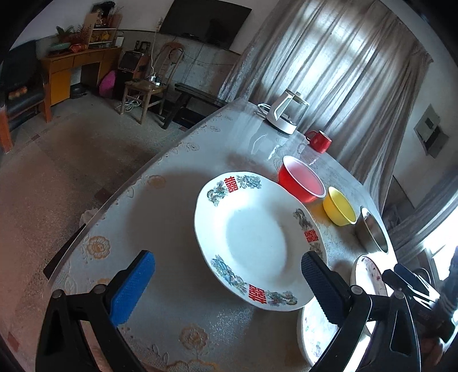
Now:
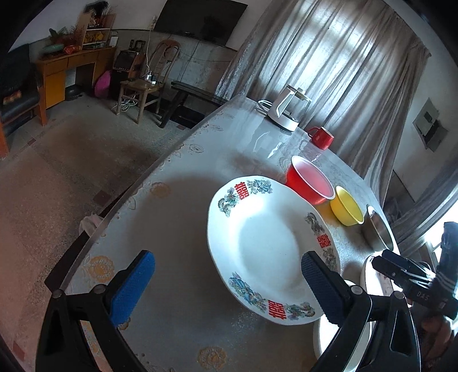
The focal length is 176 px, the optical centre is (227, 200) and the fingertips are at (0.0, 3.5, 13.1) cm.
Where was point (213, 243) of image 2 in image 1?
[200, 229]
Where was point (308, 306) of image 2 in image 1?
[290, 295]
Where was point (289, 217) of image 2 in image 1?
[277, 212]
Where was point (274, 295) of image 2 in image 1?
[256, 281]
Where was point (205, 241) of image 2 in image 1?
[192, 227]
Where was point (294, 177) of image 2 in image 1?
[285, 175]
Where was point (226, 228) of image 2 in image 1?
[214, 216]
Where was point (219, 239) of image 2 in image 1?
[206, 225]
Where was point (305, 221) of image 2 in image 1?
[293, 216]
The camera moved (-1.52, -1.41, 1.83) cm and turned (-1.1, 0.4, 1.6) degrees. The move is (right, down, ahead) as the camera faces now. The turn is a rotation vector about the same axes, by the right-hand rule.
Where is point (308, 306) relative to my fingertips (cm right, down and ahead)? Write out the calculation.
In image 1: (290, 295)
Lens distortion: too large to triangulate
Depth by eye ~ 15.1 cm
Right of the camera ~ 8.8 cm
Down from the camera ~ 11.6 cm
Offset = (right, down, depth) - fingertips = (8.8, 11.6, 15.1) - (0.0, 3.5, 13.1) = (8.8, 8.1, 2.0) cm
Between the fingers? no
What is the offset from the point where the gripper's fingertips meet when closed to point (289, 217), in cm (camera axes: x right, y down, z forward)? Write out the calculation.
In image 1: (277, 212)
Lens distortion: too large to triangulate
Depth by eye ~ 25.3 cm
Right of the camera ~ 9.4 cm
Down from the camera ~ 2.6 cm
Offset = (right, down, depth) - fingertips = (9.4, 2.6, 25.3) - (0.0, 3.5, 13.1) = (9.4, -0.9, 12.2) cm
Between the fingers? no
